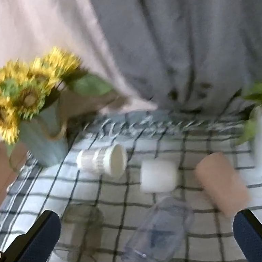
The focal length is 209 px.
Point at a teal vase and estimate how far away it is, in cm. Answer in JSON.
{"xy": [45, 135], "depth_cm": 44.7}
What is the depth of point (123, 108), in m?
0.60
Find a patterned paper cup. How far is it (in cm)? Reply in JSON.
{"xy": [102, 160], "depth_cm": 44.1}
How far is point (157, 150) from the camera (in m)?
0.52
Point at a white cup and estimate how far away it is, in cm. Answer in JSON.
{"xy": [158, 175], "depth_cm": 39.0}
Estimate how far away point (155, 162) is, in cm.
40.4
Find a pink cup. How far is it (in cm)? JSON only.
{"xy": [222, 184], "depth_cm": 35.1}
